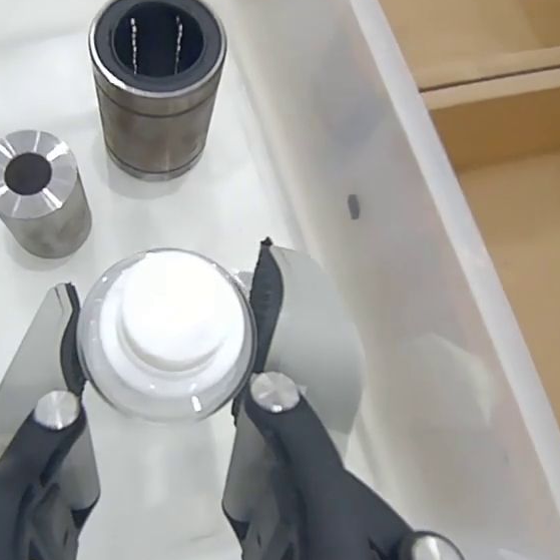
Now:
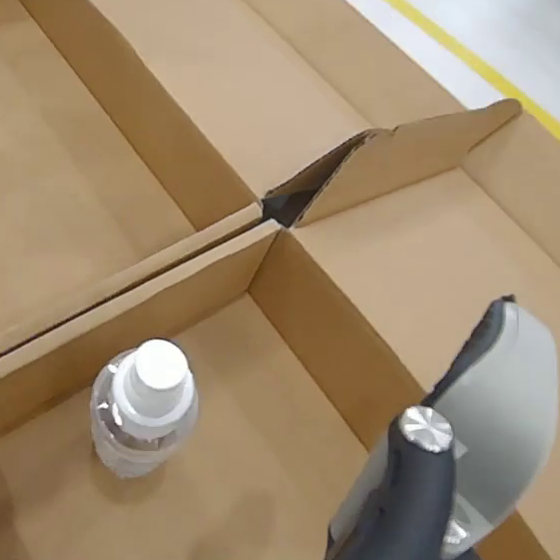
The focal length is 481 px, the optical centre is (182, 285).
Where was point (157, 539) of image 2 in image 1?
[537, 327]
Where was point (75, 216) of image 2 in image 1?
[487, 3]
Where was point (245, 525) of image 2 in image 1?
out of view
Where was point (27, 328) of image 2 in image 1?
[535, 61]
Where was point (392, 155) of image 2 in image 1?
out of view
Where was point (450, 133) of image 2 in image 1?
out of view
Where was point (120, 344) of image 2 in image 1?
out of view
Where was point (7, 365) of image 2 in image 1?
[517, 88]
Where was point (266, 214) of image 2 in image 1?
out of view
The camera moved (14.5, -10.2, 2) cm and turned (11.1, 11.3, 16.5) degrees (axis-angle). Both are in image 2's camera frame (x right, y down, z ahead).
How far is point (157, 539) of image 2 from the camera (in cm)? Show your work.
Same point in image 1: (537, 327)
Lens distortion: too large to triangulate
Estimated depth ~ 23.3 cm
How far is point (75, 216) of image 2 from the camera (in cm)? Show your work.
Same point in image 1: (487, 3)
Lens distortion: too large to triangulate
Estimated depth ~ 30.8 cm
